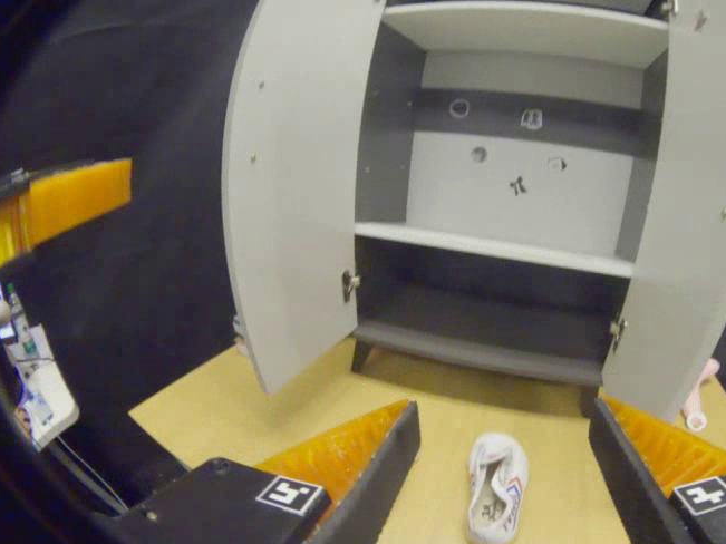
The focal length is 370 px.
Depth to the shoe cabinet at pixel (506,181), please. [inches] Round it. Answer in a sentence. From the lens, the shoe cabinet at pixel (506,181) is about 28 in away.
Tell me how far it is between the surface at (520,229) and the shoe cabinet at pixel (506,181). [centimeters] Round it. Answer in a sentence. The surface at (520,229) and the shoe cabinet at pixel (506,181) sit about 13 cm from each other.
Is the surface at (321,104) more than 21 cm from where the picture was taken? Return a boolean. True
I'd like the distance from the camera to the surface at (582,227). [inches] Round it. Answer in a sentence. The surface at (582,227) sits 25 in from the camera.
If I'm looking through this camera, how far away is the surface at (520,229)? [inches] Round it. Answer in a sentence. The surface at (520,229) appears at a camera distance of 28 in.
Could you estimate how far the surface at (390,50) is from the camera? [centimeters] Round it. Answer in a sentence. The surface at (390,50) sits 56 cm from the camera.
